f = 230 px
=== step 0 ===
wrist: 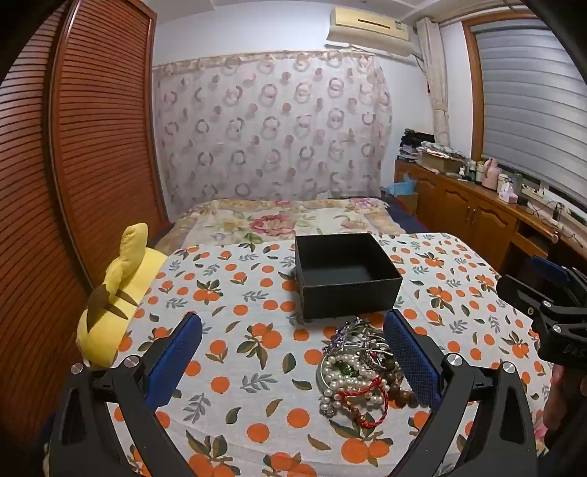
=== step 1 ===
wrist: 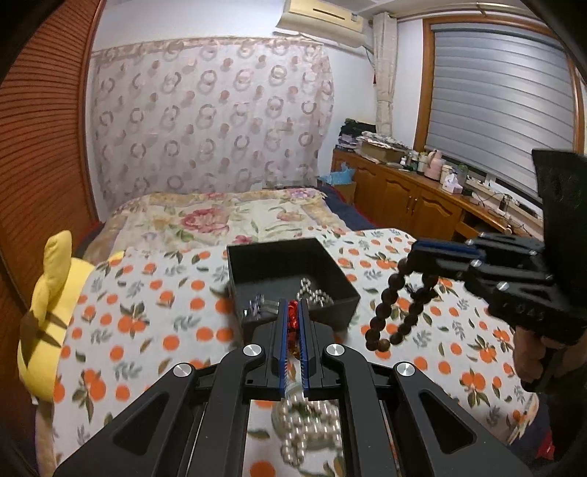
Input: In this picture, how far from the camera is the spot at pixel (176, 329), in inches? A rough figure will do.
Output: 9
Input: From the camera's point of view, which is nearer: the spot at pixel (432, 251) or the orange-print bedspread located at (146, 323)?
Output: spot at pixel (432, 251)
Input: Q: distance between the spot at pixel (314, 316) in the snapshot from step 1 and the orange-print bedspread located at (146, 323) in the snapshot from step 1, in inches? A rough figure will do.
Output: 8
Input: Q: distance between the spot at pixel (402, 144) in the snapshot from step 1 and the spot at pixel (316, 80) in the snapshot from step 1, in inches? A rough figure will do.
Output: 41
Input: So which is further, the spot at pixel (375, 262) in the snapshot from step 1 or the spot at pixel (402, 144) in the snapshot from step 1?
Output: spot at pixel (402, 144) in the snapshot from step 1
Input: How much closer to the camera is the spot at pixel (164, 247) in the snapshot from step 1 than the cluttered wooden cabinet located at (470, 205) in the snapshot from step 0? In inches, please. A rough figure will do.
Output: 15
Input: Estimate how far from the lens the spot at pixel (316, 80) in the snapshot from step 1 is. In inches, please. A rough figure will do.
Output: 68
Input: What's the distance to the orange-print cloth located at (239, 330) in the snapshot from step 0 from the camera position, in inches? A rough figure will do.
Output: 11
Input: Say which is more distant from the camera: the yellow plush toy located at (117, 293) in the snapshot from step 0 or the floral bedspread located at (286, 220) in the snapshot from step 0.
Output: floral bedspread
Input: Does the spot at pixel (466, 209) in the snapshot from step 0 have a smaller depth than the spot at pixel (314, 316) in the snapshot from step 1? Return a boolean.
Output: false
